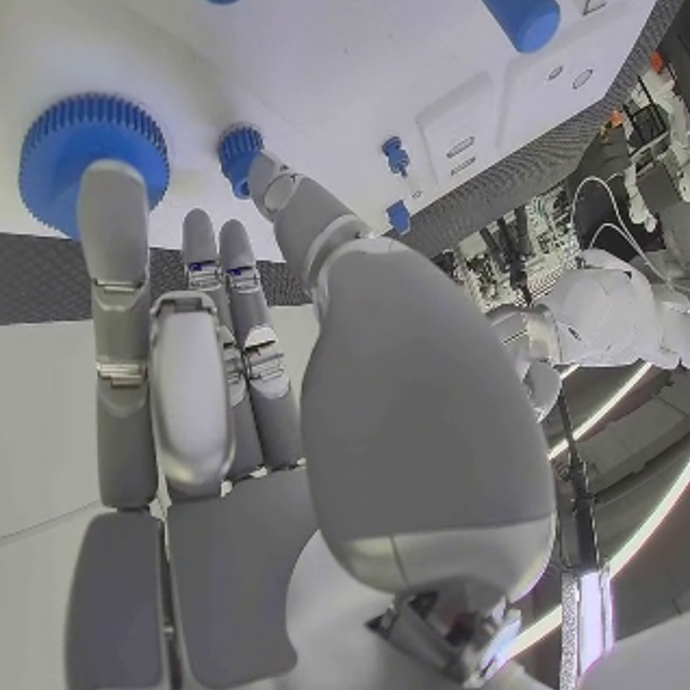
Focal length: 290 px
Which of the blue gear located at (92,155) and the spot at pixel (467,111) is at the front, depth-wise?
Closer: the blue gear located at (92,155)
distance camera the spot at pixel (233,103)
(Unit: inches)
It's 3.8 inches away.
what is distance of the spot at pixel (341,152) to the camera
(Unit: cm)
16.5 centimetres or so.
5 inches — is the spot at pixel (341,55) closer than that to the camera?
Yes
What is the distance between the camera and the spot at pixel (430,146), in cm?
18.8 centimetres from the camera.
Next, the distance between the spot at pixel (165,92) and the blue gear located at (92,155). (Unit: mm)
I get 32 millimetres.
